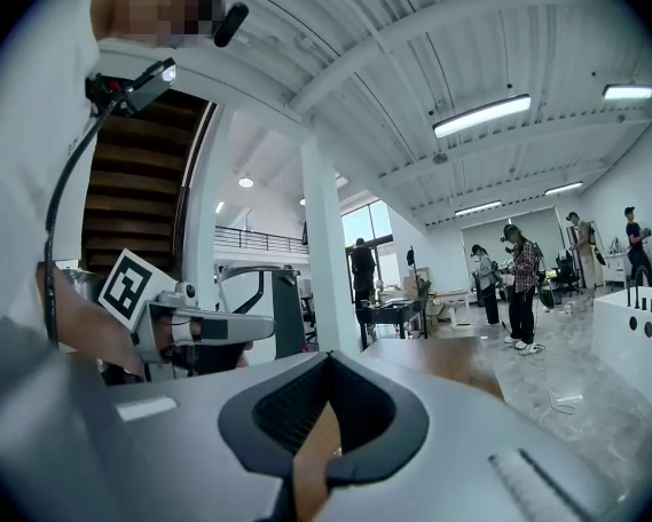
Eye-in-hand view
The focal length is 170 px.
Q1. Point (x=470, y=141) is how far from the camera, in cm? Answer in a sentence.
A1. Point (x=470, y=141) has a depth from the camera of 175.9 cm.

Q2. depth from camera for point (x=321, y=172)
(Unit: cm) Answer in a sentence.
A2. Point (x=321, y=172) has a depth from the camera of 147.3 cm.

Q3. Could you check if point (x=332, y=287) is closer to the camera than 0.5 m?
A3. Nope.

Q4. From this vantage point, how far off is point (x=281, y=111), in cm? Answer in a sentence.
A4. From the lens, point (x=281, y=111) is about 127.7 cm away.

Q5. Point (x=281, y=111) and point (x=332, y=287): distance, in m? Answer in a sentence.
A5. In the real scene, point (x=281, y=111) and point (x=332, y=287) are separated by 1.630 m, point to point.

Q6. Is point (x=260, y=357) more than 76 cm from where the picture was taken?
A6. Yep.

